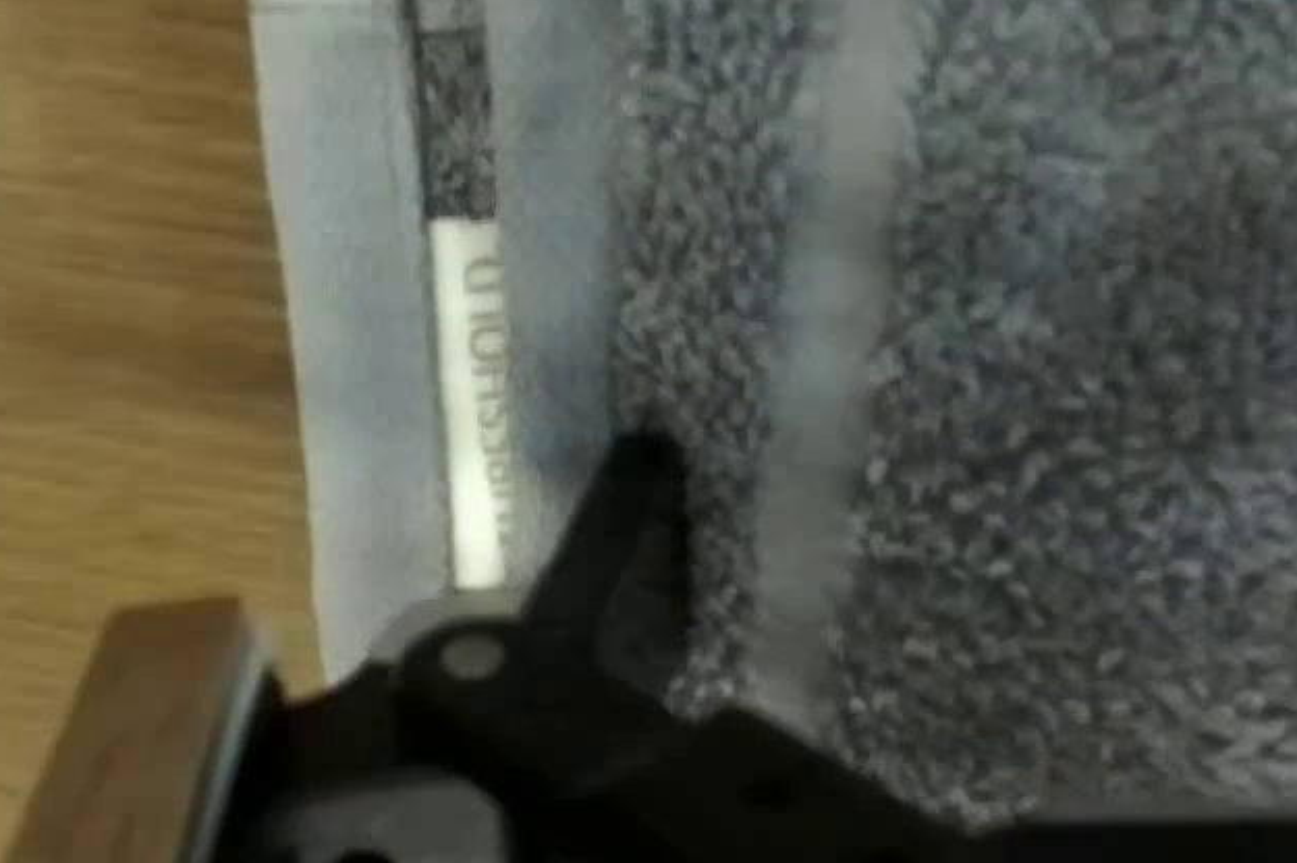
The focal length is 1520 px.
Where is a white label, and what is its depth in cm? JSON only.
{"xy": [472, 403], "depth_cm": 15.9}
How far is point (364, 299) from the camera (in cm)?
15.7
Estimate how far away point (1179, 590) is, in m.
0.158
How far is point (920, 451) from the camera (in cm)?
15.5
